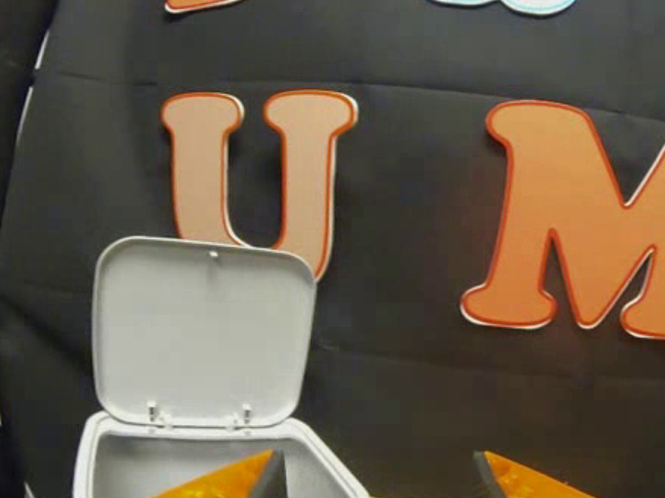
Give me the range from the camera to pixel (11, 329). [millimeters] Approximately 744 mm
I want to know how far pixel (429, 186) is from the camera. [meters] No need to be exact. Approximately 0.62 m
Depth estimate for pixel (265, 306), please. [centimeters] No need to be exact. Approximately 46 cm
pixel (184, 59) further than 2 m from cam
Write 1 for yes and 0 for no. 0
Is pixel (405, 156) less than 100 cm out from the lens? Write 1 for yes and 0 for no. 1
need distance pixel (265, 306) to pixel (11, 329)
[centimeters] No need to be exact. Approximately 61 cm
